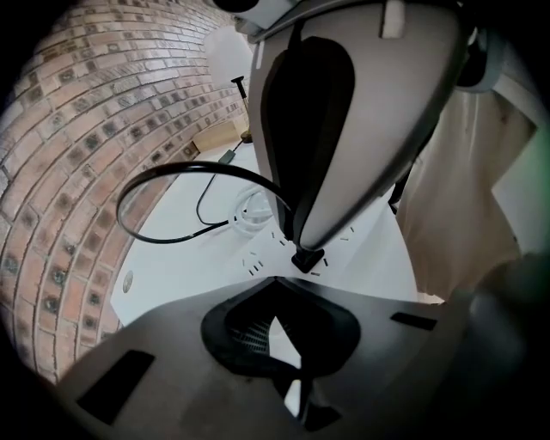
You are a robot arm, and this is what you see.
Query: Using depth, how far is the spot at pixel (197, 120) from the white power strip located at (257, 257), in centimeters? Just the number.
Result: 74.0
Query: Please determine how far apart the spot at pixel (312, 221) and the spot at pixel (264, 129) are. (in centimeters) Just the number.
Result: 6.3
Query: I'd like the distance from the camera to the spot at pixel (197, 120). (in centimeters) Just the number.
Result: 50.5
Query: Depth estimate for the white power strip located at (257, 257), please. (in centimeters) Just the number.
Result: 12.5
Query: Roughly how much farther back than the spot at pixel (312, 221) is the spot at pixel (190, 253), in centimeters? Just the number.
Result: 12.3
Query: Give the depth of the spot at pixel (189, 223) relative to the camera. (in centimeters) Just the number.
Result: 23.6
